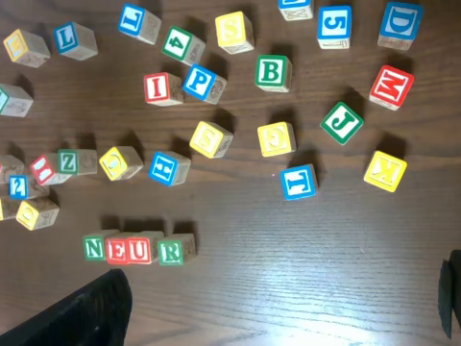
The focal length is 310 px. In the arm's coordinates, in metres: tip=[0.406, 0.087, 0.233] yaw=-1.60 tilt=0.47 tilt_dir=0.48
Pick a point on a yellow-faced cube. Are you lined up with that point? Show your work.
Yellow-faced cube: pixel (277, 138)
Spot straight below the gripper: (333, 200)
Error right in the image ≈ -0.053 m
Error up in the image ≈ 0.062 m
Image right, in the arm's axes = (cos(yaw), sin(yaw)) = (cos(-1.60), sin(-1.60)) = (-0.029, -1.000)
Image up, in the arm's axes = (-sin(yaw), cos(yaw)) = (1.000, -0.029)
Move = error right × image right + error up × image up = -0.053 × (-0.029, -1.000) + 0.062 × (1.000, -0.029) = (0.064, 0.051) m
New position = tip + move = (0.406, 0.087) + (0.064, 0.051) = (0.470, 0.138) m
Distance to move = √(0.064² + 0.051²) = 0.082 m
Lined up (within 0.02 m)? 0.082 ≥ 0.02, so no
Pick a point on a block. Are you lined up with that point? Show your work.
Block: pixel (394, 81)
Spot straight below the gripper: (333, 200)
Error right in the image ≈ 0.055 m
Error up in the image ≈ 0.112 m
Image right, in the arm's axes = (cos(yaw), sin(yaw)) = (cos(-1.60), sin(-1.60)) = (-0.029, -1.000)
Image up, in the arm's axes = (-sin(yaw), cos(yaw)) = (1.000, -0.029)
Move = error right × image right + error up × image up = 0.055 × (-0.029, -1.000) + 0.112 × (1.000, -0.029) = (0.110, -0.058) m
New position = tip + move = (0.406, 0.087) + (0.110, -0.058) = (0.516, 0.029) m
Distance to move = √(0.110² + (-0.058)²) = 0.124 m
Lined up (within 0.02 m)? 0.124 ≥ 0.02, so no
